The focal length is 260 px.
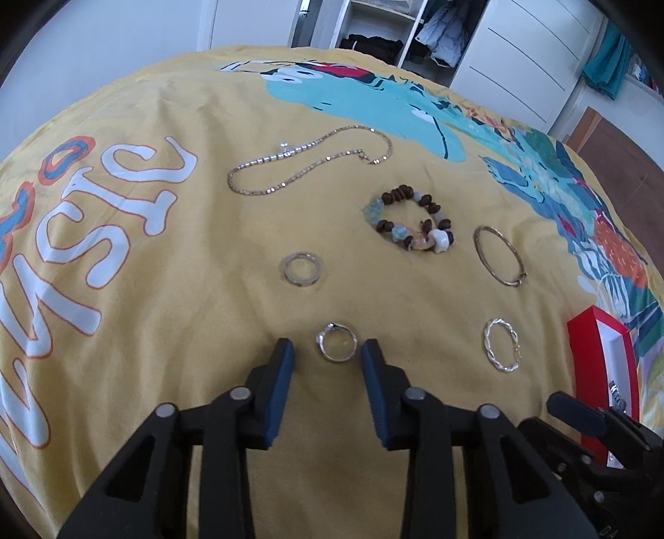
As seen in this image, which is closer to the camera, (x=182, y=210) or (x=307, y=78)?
(x=182, y=210)

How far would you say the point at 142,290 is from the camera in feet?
0.333

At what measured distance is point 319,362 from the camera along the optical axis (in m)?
0.112

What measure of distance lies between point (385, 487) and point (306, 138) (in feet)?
0.853

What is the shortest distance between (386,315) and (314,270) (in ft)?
0.151

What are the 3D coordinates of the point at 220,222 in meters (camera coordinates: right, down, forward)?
(-0.065, -0.034, 0.140)

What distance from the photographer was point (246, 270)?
127mm

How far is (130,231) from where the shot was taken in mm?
116

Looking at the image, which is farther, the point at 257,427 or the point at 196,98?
the point at 196,98

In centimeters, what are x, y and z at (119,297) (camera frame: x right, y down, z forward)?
(-10.3, 0.9, 9.4)

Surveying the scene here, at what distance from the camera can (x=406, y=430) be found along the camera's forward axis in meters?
0.065

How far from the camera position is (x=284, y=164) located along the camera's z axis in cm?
18.4

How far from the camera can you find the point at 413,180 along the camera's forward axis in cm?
21.0

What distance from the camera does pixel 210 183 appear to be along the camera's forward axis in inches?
6.05

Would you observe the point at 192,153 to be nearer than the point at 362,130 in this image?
Yes

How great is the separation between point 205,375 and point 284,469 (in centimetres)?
5.0

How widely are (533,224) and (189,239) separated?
0.374 meters
